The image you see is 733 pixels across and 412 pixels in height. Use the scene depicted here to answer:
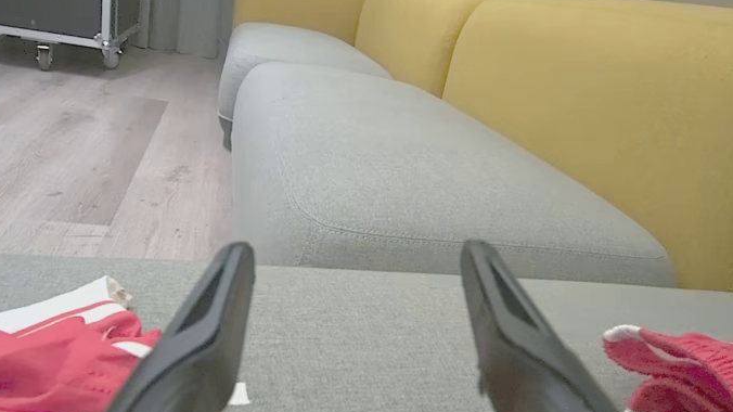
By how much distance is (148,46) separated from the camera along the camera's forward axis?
3.284m

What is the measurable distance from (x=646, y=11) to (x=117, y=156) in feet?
4.446

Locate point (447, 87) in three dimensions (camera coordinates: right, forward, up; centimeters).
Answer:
(25.3, 167.1, 36.9)

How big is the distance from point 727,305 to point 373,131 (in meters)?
0.536

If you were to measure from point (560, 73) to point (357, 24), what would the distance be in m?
1.748

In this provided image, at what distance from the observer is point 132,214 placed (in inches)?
47.41

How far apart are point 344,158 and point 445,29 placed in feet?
3.621

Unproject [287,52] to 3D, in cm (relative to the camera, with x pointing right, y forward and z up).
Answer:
(-25.7, 174.7, 50.3)

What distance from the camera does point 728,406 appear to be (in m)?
0.227

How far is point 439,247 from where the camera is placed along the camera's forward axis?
2.000ft

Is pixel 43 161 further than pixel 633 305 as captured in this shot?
Yes

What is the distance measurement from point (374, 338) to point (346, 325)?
2.0 cm

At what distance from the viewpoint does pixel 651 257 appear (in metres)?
0.734

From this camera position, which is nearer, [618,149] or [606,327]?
[606,327]

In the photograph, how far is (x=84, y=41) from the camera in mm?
2227

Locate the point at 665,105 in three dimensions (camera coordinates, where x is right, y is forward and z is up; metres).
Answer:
(0.474, 0.849, 0.159)

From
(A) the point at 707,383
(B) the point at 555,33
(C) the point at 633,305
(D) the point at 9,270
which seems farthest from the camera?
(B) the point at 555,33

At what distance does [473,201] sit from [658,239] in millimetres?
342

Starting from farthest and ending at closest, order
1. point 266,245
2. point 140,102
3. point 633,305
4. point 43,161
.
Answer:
point 140,102 → point 43,161 → point 266,245 → point 633,305

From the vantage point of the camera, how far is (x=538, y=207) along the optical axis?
713 mm

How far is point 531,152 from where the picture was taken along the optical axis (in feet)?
3.831

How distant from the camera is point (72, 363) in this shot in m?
0.155
